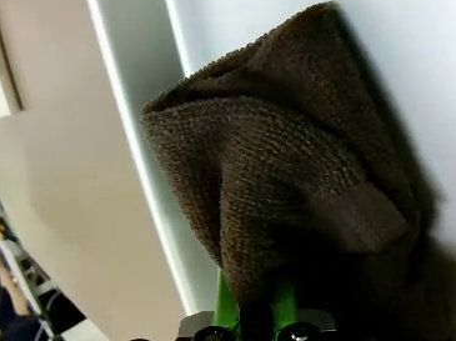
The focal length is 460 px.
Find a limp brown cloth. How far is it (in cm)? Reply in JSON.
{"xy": [290, 166], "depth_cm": 11.0}
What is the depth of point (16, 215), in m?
0.73
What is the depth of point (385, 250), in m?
0.11
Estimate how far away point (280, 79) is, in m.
0.11
